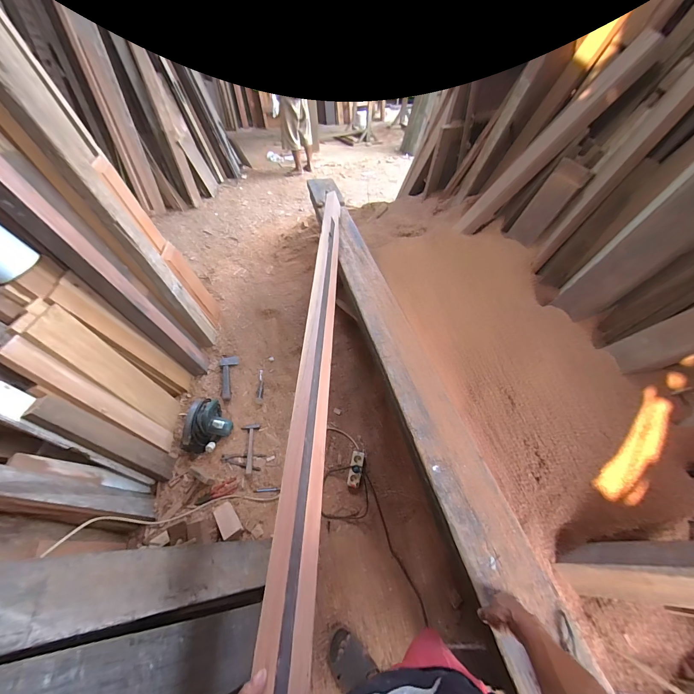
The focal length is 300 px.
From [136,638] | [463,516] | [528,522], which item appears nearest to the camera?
[136,638]

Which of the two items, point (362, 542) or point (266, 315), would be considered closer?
point (362, 542)

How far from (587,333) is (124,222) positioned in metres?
1.995

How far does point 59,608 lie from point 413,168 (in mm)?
2883

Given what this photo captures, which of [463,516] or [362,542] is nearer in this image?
[463,516]

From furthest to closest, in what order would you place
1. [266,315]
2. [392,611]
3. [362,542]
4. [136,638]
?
1. [266,315]
2. [362,542]
3. [392,611]
4. [136,638]

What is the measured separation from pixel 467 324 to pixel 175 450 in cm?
151.1

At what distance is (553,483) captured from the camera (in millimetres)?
976

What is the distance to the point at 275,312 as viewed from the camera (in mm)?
2173

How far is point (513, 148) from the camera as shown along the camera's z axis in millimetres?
1480

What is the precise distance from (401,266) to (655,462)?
1.115m

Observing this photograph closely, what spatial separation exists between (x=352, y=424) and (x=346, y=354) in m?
0.430

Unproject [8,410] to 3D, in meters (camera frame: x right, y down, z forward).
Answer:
(-1.200, 0.224, 1.072)

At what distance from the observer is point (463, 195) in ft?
5.631

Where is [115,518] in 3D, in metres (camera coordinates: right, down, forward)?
(-0.937, 0.694, 1.221)

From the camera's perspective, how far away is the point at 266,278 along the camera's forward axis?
8.138ft

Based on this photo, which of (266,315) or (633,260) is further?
(266,315)

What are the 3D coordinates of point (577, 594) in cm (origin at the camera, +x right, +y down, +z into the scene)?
(71.2, 76.7, 93.5)

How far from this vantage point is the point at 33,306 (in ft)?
3.995

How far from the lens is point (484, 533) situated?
76.7 centimetres

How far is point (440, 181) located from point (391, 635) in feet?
7.484

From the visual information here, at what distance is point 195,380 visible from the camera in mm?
1819

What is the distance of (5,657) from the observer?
54.4 cm
